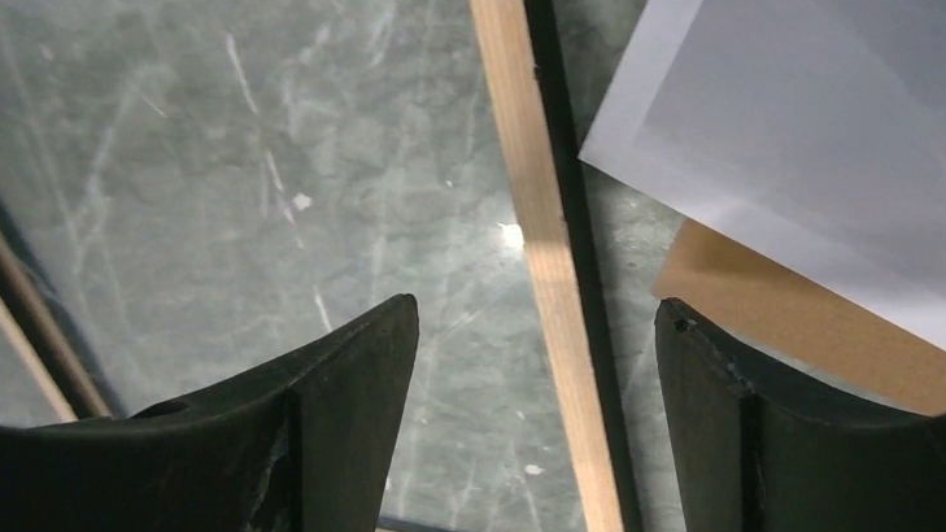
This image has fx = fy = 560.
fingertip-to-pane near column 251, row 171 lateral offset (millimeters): 114 left
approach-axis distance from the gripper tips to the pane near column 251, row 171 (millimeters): 78
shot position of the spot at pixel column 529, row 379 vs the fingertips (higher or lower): lower
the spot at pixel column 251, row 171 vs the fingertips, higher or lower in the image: higher
